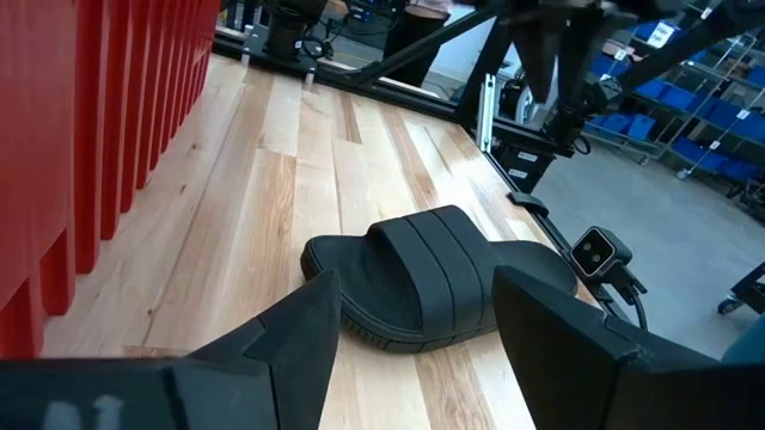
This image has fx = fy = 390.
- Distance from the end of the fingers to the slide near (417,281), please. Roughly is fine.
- 16 cm
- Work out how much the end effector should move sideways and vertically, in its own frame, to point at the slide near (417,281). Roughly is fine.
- right by 1 cm / down by 7 cm
